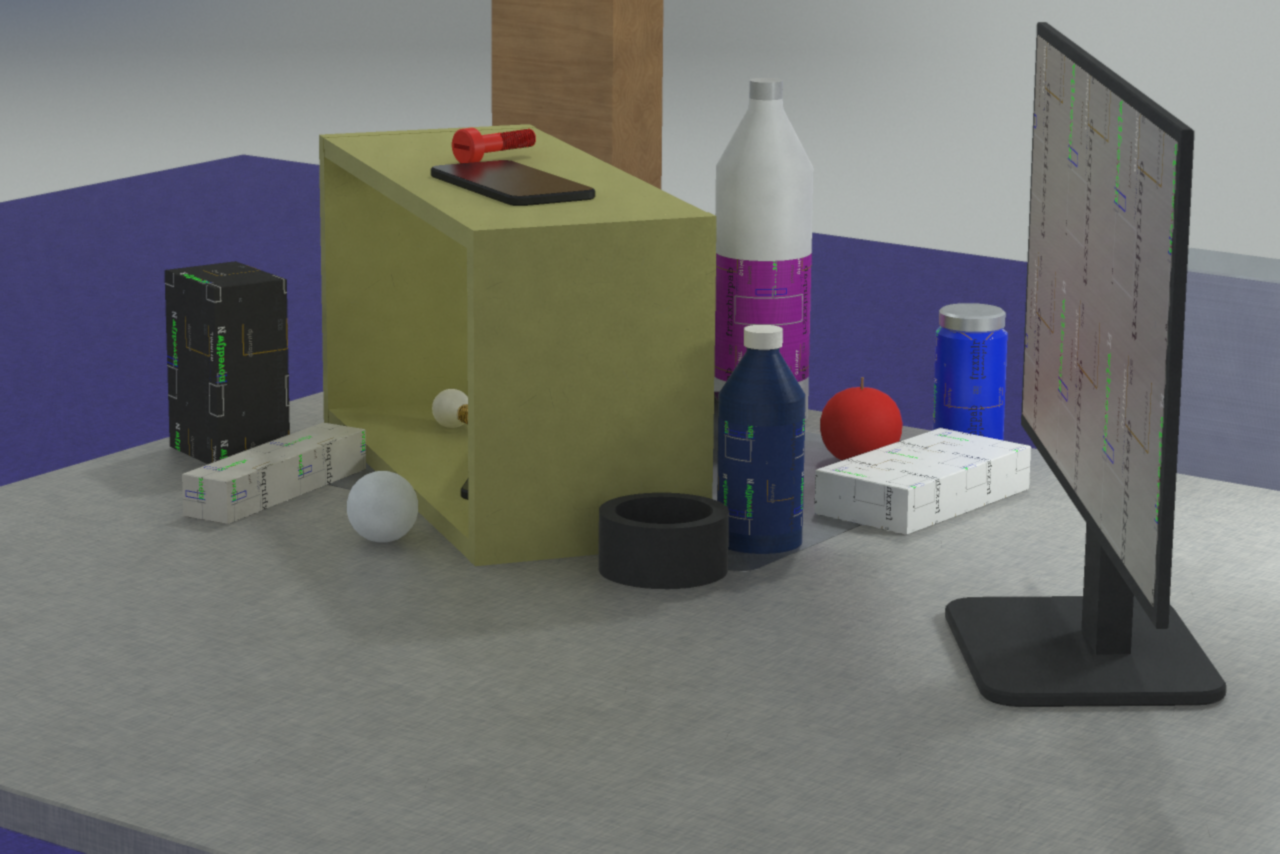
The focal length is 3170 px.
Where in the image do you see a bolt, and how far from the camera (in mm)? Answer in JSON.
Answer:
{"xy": [479, 145], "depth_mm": 2659}

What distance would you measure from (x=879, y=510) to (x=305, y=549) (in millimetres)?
462

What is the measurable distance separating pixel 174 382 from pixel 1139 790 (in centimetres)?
108.6

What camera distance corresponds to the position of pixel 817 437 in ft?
9.328

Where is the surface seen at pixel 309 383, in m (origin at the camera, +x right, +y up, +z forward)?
(-0.667, 0.088, 6.390)

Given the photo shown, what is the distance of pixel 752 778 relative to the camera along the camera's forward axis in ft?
6.615

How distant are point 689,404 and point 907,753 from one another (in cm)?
49.8

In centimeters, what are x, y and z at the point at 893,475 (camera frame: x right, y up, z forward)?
(20.6, -3.9, 257.7)

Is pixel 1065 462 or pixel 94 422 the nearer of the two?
pixel 1065 462

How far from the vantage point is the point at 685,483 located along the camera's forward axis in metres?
2.498

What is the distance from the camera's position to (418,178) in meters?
2.605

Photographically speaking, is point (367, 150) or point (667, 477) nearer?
point (667, 477)

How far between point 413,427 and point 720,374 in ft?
0.950

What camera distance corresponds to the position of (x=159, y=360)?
21.564 ft

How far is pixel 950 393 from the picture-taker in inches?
108.64

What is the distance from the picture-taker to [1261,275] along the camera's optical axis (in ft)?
18.112

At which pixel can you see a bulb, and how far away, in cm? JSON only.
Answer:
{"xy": [451, 408], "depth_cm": 277.8}

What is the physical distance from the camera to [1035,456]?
278.9cm

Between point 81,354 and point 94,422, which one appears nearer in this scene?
point 94,422
